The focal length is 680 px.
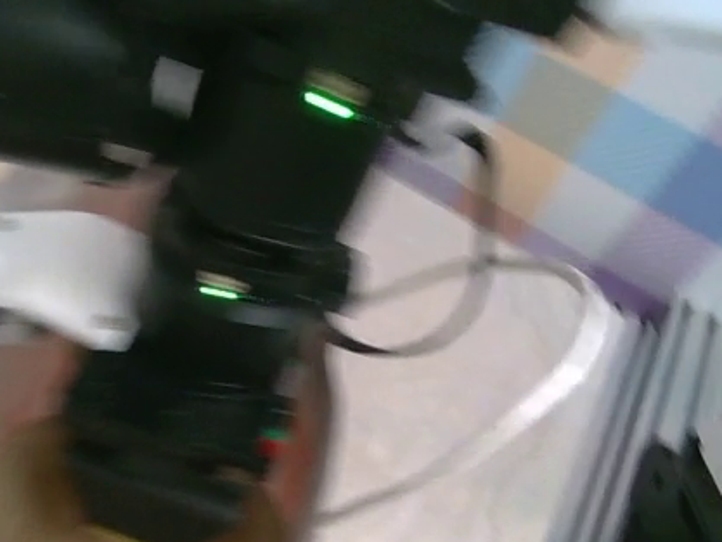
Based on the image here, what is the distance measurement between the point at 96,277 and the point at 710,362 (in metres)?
0.69

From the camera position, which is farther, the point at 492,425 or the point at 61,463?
the point at 492,425

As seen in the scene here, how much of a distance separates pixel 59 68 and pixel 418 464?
0.46 m

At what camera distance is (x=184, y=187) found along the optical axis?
16.6 centimetres

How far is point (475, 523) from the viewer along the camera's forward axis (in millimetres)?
513

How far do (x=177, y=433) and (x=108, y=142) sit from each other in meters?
0.08

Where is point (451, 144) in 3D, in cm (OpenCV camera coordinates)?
(10.2, -14.4, 80.8)

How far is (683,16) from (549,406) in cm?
50.3

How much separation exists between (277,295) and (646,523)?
0.46 m

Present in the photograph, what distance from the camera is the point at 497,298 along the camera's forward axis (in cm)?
69.1

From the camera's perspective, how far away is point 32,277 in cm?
19.7

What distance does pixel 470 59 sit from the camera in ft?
0.45

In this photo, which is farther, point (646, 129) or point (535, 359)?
point (646, 129)

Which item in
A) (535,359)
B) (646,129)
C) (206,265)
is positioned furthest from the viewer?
(646,129)

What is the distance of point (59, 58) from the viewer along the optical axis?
12.6cm

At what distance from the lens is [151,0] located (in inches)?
4.83

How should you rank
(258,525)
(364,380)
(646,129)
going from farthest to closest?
(646,129), (364,380), (258,525)

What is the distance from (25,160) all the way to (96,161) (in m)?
0.02

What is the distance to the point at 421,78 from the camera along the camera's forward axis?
0.461 feet

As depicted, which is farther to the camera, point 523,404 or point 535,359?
point 535,359

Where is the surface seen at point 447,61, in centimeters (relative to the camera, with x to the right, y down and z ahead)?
(1.6, -4.0, 13.8)

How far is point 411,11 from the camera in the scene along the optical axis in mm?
128

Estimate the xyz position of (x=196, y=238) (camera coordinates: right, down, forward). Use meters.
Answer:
(-0.042, -0.008, 0.172)
